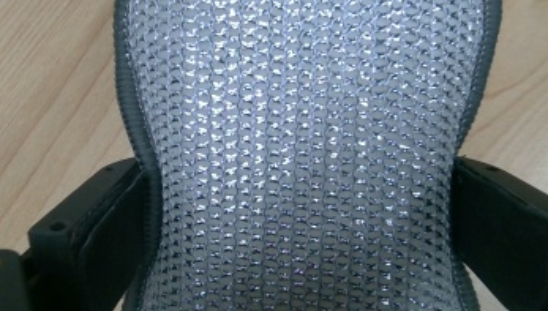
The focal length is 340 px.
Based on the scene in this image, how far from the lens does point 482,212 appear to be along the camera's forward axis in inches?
3.00

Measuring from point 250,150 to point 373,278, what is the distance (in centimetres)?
4.1

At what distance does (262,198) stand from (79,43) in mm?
111

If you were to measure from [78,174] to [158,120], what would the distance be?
77mm

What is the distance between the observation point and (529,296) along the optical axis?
0.215ft

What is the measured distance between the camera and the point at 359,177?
0.079 meters

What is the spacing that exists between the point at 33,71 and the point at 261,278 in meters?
0.128

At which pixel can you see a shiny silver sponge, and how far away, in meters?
(302, 153), 0.077 meters

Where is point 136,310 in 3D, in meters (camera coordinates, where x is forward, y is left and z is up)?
(0.082, 0.034, -0.038)

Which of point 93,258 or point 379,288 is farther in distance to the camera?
point 379,288

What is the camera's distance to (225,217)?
0.255 ft

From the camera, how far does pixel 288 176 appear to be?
0.255ft

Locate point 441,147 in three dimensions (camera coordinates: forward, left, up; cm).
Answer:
(8.1, -3.8, 0.2)

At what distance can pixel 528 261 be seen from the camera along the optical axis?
66 millimetres

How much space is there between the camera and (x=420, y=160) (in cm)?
8.0

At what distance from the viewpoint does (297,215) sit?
0.259 ft
